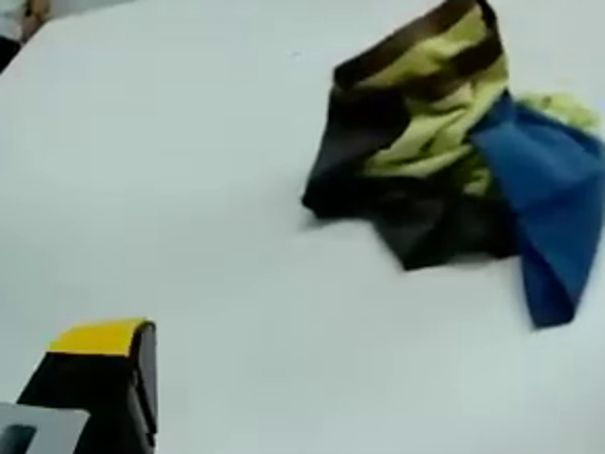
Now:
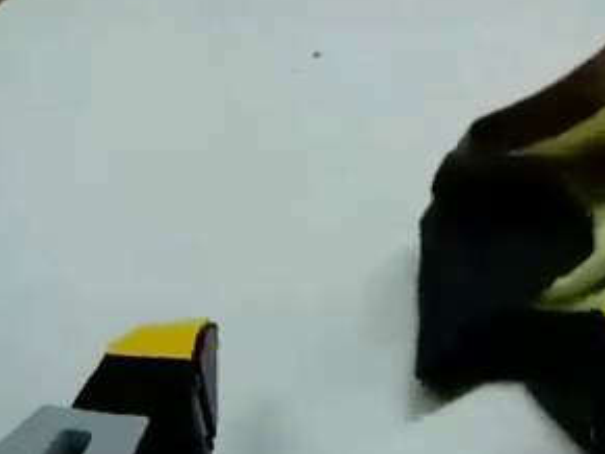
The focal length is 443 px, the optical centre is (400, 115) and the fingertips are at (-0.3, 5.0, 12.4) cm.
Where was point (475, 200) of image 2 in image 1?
[345, 116]
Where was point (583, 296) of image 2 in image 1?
[396, 165]
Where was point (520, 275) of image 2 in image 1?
[361, 149]
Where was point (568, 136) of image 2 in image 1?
[387, 72]
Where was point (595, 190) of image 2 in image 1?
[418, 107]
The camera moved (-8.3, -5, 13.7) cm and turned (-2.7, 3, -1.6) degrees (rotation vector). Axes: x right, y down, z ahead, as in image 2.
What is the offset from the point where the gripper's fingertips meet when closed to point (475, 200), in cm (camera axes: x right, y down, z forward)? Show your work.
Same point in image 1: (345, 116)
Lens distortion: small
Without the rotation = (345, 116) rotated by (2.7, -3, 1.6) degrees = (321, 93)
Disparity in x = 321 - 475 = -154 px
Pixels from centre = 321 - 400 = -79 px
Depth = (focal length * move right - pixels from centre * move ahead) / disparity = (443 * (-8.3) - (-79) * 13.7) / (-154) = (-3676.9 - (-1082.3)) / (-154) = -2594.6 / (-154) = 16.8 cm
Right of the camera = (x - centre x) * depth / focal length = (475 - 400) * 16.8 / 443 = 2.8 cm
Down from the camera = (y - centre y) * depth / focal length = (200 - 115) * 16.8 / 443 = 3.2 cm
From the fingertips = (right, down, depth) - fingertips = (2.8, 3.2, 16.8) - (-0.3, 5.0, 12.4) = (3.1, -1.8, 4.4) cm
If I closed now, would that point be between the fingertips? no
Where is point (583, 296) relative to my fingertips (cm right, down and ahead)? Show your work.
Same point in image 1: (396, 165)
Lens distortion: too large to triangulate
Estimated depth ~ 14.6 cm
Right of the camera ~ 6.9 cm
Down from the camera ~ 6.8 cm
From the fingertips = (right, down, depth) - fingertips = (6.9, 6.8, 14.6) - (-0.3, 5.0, 12.4) = (7.2, 1.8, 2.2) cm
If I closed now, would that point be between the fingertips? no
